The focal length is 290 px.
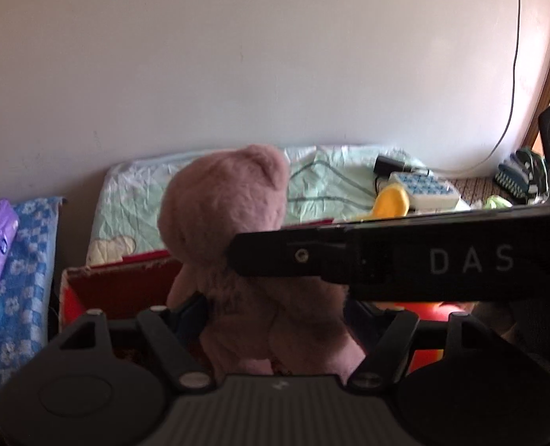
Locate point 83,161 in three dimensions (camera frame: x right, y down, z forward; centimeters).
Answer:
(-40.1, -12.8, 50.9)

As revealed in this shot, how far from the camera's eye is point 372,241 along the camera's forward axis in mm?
71

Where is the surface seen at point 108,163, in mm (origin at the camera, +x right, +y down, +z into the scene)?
(-349, -124, 537)

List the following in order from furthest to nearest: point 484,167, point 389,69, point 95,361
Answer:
point 484,167
point 389,69
point 95,361

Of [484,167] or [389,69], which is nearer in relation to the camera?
[389,69]

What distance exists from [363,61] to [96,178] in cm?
65.2

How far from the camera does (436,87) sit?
70.0 centimetres

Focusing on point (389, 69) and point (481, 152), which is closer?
point (389, 69)

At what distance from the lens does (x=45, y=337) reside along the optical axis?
274 millimetres

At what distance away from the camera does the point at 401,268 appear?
0.067m

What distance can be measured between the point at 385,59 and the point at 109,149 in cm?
65.8

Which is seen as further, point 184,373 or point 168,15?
point 168,15

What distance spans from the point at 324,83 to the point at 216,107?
246 mm

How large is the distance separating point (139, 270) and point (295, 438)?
188 mm

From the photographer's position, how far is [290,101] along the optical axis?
1.977 ft

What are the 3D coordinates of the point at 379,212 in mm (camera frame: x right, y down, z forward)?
(93, -9, 249)

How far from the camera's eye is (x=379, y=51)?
0.581m

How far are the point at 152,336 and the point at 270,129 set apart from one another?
0.604 meters

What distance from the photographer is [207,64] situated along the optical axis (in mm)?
494

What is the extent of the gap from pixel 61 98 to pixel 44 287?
352 mm

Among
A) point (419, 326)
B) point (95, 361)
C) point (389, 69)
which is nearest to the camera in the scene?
point (95, 361)

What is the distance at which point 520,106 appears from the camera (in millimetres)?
887

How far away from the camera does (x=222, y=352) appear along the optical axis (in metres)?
0.126
